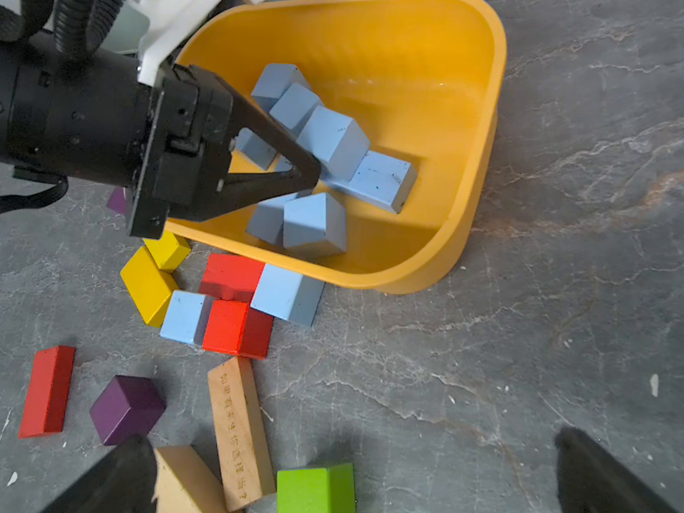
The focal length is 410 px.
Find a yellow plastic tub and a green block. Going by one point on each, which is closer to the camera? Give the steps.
Yellow plastic tub: at (401, 56), depth ≈ 28.2 cm
Green block: at (315, 492), depth ≈ 19.8 cm
Compare the depths: 19.8 < 28.2
Answer: green block
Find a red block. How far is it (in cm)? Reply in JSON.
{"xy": [48, 393], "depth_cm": 31.8}
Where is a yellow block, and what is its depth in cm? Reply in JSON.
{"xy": [151, 285], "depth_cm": 31.6}
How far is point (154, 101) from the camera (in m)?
0.177
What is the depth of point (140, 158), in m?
0.184
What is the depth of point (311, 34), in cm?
29.7
